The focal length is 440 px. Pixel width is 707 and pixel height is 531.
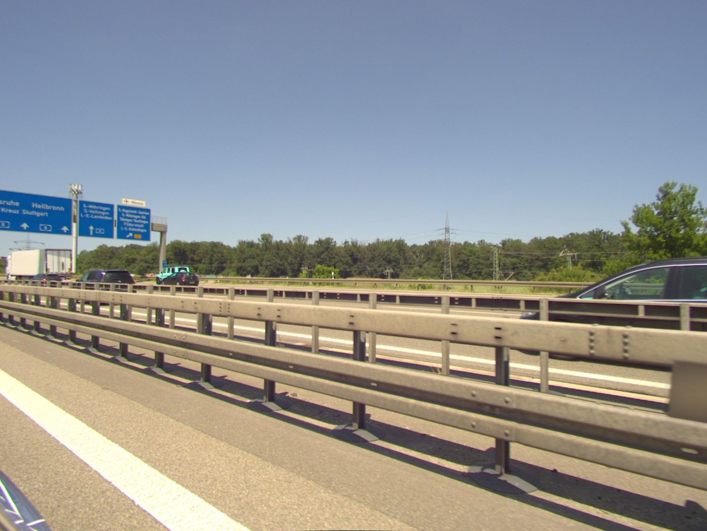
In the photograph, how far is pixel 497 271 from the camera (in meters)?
59.5

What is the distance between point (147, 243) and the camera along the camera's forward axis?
57.0m

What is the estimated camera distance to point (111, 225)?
53778 mm

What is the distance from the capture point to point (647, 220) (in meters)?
27.0

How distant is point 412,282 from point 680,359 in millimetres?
29254

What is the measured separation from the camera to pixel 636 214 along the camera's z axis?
2748 centimetres

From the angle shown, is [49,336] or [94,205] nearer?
[49,336]

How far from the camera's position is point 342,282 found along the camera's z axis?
3571 cm

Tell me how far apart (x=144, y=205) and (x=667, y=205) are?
181 feet

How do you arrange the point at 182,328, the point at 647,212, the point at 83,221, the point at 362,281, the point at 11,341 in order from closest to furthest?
the point at 11,341 → the point at 182,328 → the point at 647,212 → the point at 362,281 → the point at 83,221

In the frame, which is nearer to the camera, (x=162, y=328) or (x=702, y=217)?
(x=162, y=328)

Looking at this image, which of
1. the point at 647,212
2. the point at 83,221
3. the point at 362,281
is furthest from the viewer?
the point at 83,221

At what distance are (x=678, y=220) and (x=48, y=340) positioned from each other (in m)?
30.5

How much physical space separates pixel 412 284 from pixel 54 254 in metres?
39.9

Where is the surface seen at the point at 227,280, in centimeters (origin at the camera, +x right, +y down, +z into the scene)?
(-1325, 157, 4632)

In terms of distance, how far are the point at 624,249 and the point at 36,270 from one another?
58563 millimetres

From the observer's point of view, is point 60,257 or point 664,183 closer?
point 664,183

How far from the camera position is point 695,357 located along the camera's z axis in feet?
7.50

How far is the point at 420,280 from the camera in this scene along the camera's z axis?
36413mm

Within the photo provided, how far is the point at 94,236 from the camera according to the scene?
52.3 m

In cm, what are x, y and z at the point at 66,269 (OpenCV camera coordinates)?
(-3182, 46, 4848)

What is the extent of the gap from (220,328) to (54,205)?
1910 inches

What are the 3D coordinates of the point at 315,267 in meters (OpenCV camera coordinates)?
(-3.94, 0.14, 45.41)
